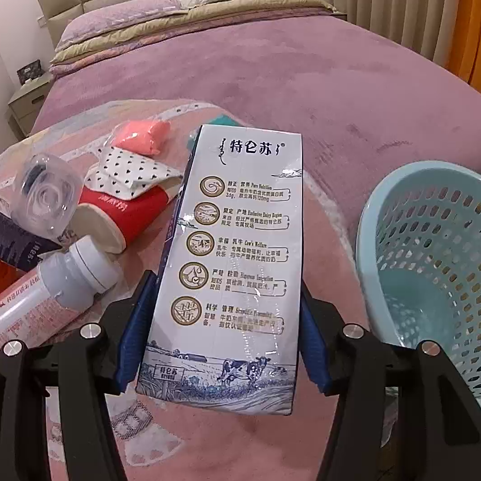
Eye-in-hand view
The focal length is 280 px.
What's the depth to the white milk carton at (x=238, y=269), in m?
0.099 m
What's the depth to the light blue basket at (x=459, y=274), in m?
0.289 m
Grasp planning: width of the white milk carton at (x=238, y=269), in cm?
5.2 cm
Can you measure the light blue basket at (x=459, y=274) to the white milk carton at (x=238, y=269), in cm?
39.4 cm
